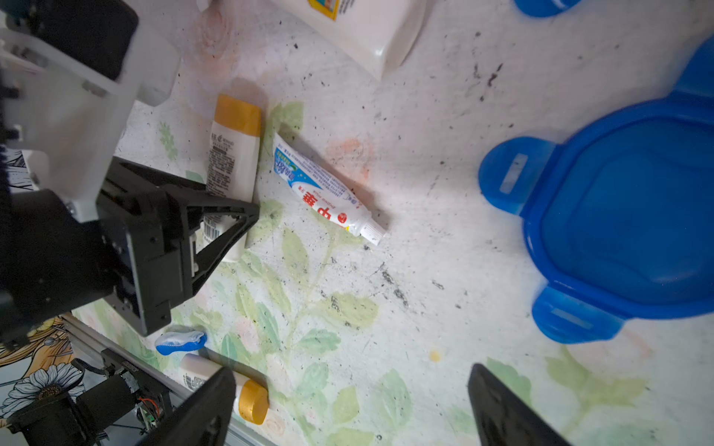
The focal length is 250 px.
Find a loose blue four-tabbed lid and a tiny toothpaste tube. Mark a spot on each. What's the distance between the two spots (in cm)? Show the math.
Loose blue four-tabbed lid: pixel (618, 216), depth: about 11.1 cm
Tiny toothpaste tube: pixel (324, 189), depth: about 16.8 cm
Difference in the image plane: about 13.7 cm
Depth difference = 16.8 - 11.1 = 5.7 cm
Straight-line distance = sqrt(difference in the image plane^2 + depth difference^2) = sqrt(13.7^2 + 5.7^2) = 14.8 cm
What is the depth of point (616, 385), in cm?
13.0
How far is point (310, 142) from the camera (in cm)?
17.9
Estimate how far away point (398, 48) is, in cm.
12.2
